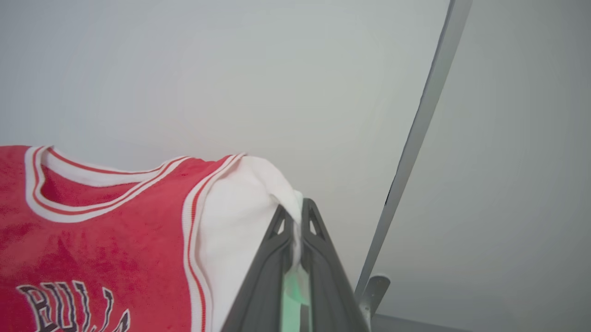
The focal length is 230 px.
Input: Estimate the distance from the camera to point column 289, row 98. Report lengths in centimetres. Leave out the unit.
Output: 30.0
Input: If I'm looking through this camera, how far away is point column 250, row 135 (centimetres)? Leave out the unit.
Output: 30.0
Input: how far is it point column 250, row 135 to point column 97, row 53
Report lengths in centimetres. Leave out the unit.
Output: 21.4
